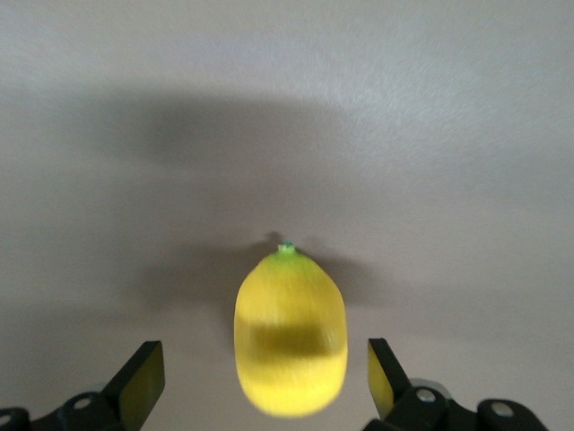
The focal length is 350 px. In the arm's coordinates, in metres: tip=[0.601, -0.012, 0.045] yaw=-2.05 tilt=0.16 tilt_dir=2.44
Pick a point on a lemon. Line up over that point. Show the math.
Lemon: at (289, 334)
Spot straight below the gripper: (266, 343)
Error right in the image ≈ 0.012 m
Error up in the image ≈ 0.008 m
Image right, in the arm's axes = (cos(yaw), sin(yaw)) = (cos(-2.05), sin(-2.05)) = (-0.461, -0.887)
Image up, in the arm's axes = (-sin(yaw), cos(yaw)) = (0.887, -0.461)
Move = error right × image right + error up × image up = 0.012 × (-0.461, -0.887) + 0.008 × (0.887, -0.461) = (0.002, -0.014) m
Target = tip + move = (0.601, -0.012) + (0.002, -0.014) = (0.603, -0.026) m
Distance to move = √(0.002² + (-0.014)²) = 0.014 m
Already lined up (within 0.02 m)? 0.014 < 0.02, so yes
